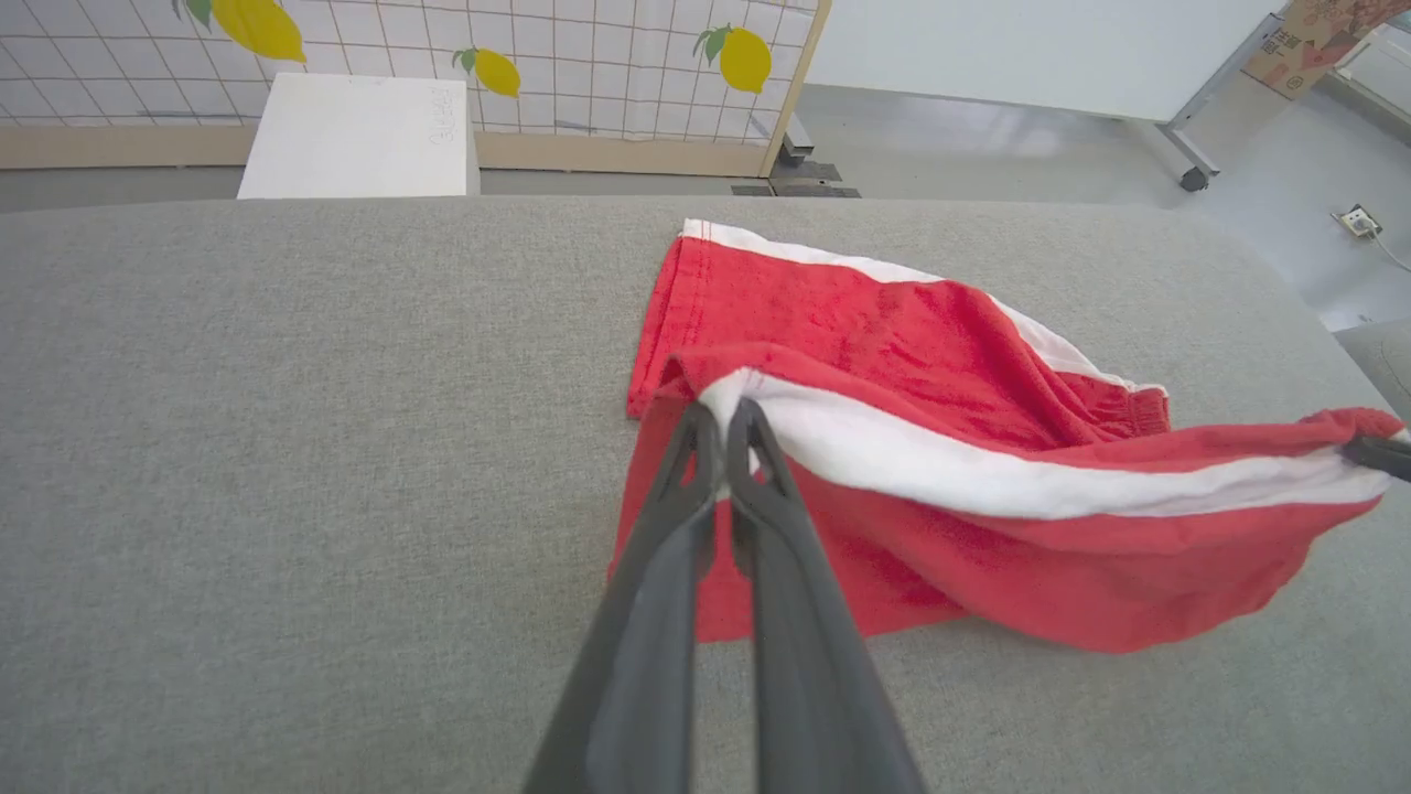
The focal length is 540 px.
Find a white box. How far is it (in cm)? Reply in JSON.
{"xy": [365, 136], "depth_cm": 60.8}
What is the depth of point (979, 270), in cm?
36.8
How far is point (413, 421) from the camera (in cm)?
22.3
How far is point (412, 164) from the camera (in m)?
0.597
